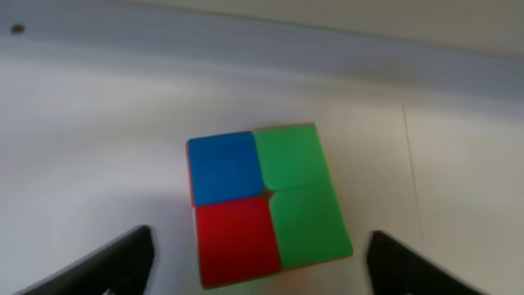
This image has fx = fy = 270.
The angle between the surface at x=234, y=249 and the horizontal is 2°.
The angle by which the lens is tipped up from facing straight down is 24°.
